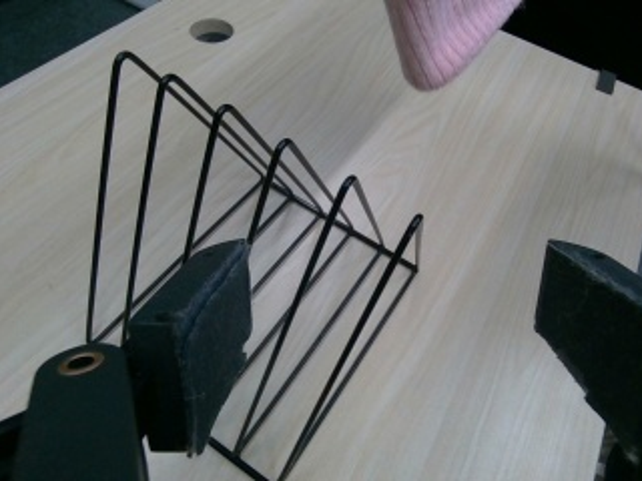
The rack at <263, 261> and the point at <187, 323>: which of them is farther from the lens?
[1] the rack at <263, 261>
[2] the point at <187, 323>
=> [1] the rack at <263, 261>
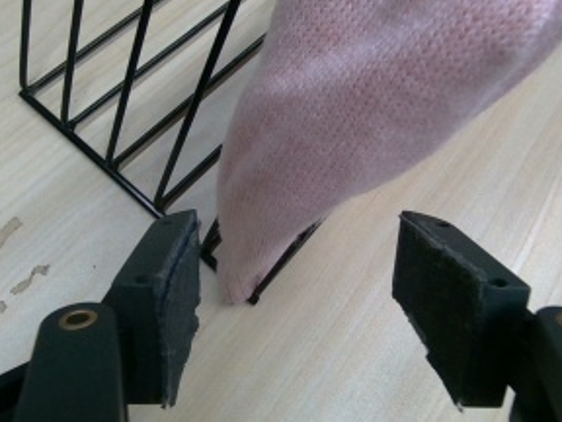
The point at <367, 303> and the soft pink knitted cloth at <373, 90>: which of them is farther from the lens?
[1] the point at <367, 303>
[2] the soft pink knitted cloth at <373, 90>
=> [1] the point at <367, 303>
